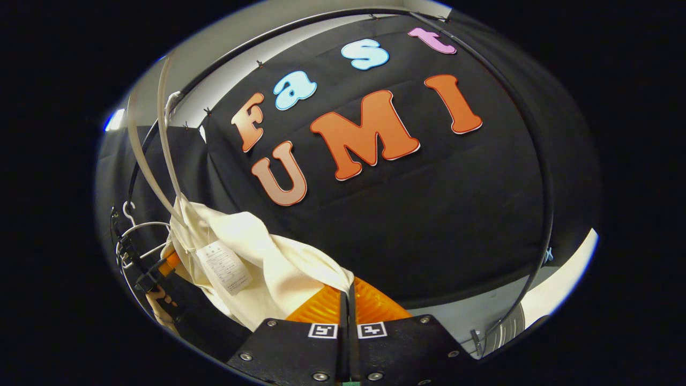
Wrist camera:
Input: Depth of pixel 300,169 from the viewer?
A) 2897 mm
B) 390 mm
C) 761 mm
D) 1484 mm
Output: C
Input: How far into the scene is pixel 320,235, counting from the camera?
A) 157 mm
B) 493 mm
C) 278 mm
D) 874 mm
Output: D
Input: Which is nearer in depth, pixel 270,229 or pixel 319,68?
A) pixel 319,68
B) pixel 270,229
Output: A
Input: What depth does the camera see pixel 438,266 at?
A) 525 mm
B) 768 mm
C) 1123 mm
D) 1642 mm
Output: B
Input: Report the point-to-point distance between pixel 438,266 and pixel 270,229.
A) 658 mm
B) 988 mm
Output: B
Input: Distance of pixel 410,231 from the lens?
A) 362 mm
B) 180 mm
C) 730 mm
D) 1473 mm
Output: C
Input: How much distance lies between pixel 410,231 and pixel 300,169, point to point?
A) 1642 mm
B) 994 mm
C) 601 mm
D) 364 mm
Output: C
